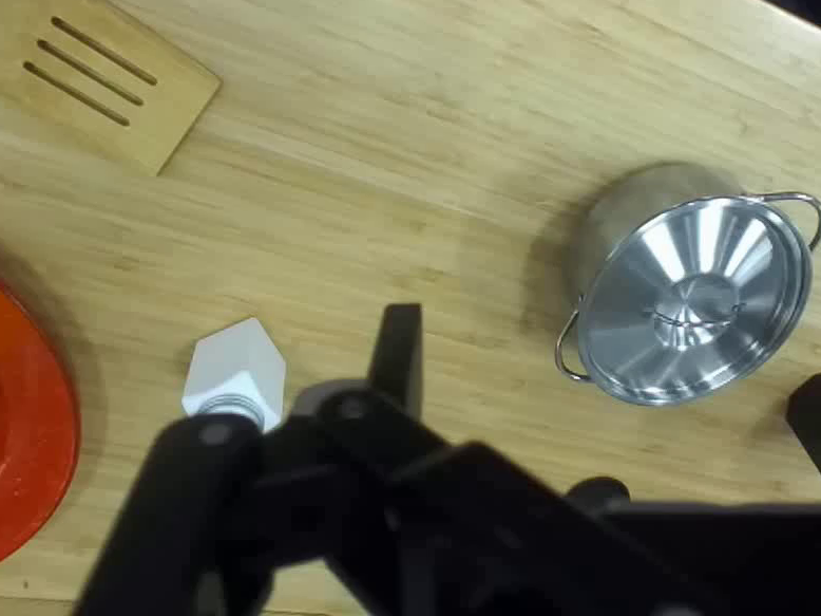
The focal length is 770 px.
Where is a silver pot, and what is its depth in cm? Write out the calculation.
Pixel: (688, 268)
Edges: (568, 259), (798, 318)
Size in the image = sqrt((798 - 568)**2 + (318 - 259)**2) = 237 px
True size ~ 12.2 cm
Distance = focal length * true size / size in the image = 770 * 12.2 / 237 = 39.6 cm
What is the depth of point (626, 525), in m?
0.093
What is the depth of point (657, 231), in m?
0.361
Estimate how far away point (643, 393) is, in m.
0.404
